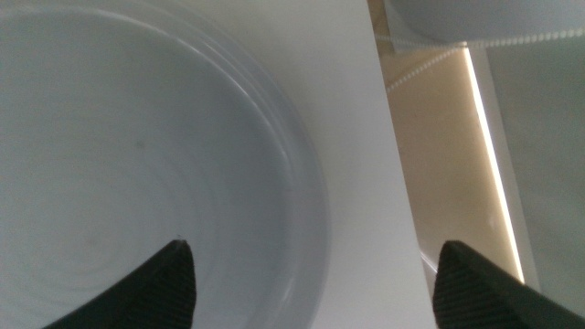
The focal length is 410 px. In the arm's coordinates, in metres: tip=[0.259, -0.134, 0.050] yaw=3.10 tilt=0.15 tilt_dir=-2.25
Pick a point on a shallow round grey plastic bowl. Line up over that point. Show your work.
Shallow round grey plastic bowl: pixel (137, 164)
Spot straight below the gripper: (295, 202)
Offset right in the image ≈ -0.064 m
Offset up in the image ≈ 0.018 m
Image right, in the arm's axes = (cos(yaw), sin(yaw)) = (cos(3.10), sin(3.10)) = (-0.999, 0.042)
Image up, in the arm's axes = (-sin(yaw), cos(yaw)) = (-0.042, -0.999)
Move = offset right × image right + offset up × image up = -0.064 × (-0.999, 0.042) + 0.018 × (-0.042, -0.999) = (0.063, -0.021) m
Goal = tip + move = (0.259, -0.134) + (0.063, -0.021) = (0.322, -0.155) m
Distance to move = √(0.063² + (-0.021)²) = 0.066 m
Lined up before moving (within 0.02 m)? 0.066 ≥ 0.02, so no
